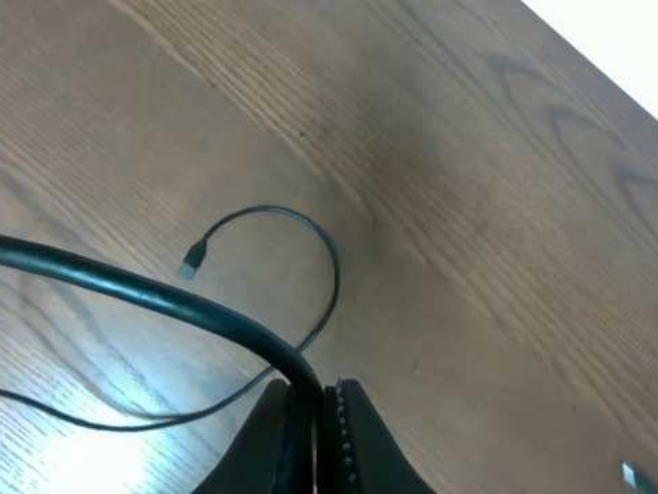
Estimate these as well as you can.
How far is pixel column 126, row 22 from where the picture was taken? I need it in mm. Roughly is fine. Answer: 430
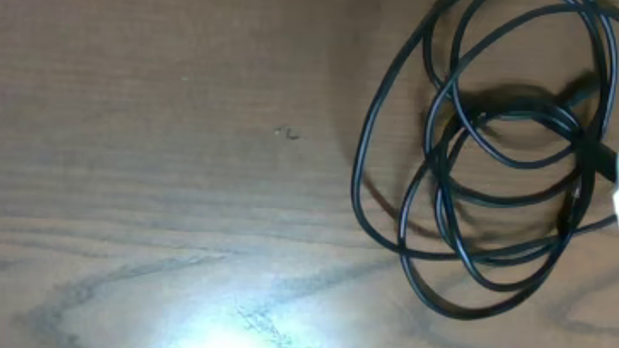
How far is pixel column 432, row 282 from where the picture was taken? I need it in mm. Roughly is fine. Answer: 333
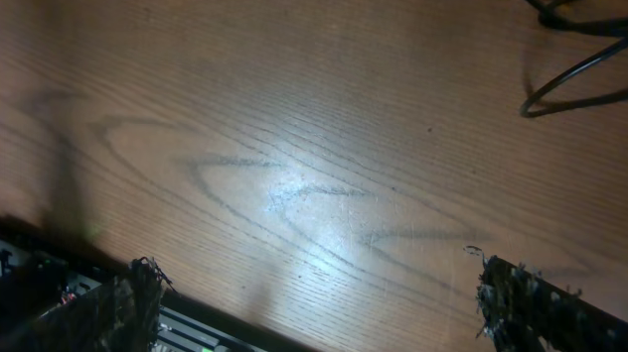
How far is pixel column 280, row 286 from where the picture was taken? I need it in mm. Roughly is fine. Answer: 347
